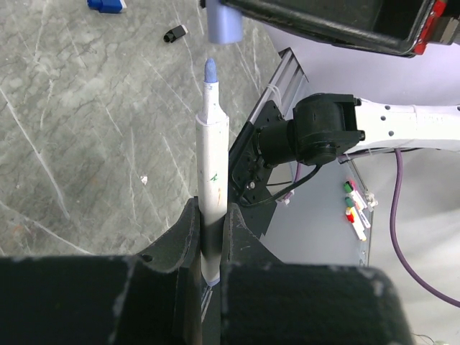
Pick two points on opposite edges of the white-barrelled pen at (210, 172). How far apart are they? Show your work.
Actual size ~ 1.2 cm
Edge pixels: (198, 172), (227, 172)
Apparent size = 227 - 198 = 29 px
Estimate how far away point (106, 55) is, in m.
0.286
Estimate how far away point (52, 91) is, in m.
0.241
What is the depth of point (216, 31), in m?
0.098
